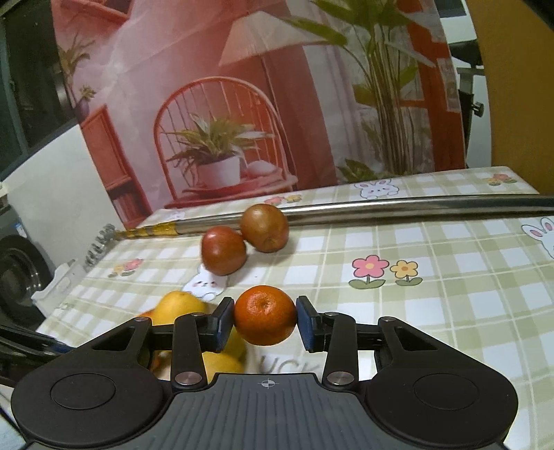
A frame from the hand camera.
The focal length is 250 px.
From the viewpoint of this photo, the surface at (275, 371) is 20 cm away.
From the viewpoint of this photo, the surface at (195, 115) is 66 cm away.
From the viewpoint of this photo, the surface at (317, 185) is 71 cm away.
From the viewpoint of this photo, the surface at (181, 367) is 6 cm away.
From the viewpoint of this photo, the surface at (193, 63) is 57 cm away.
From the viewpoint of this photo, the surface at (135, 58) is 58 cm away.
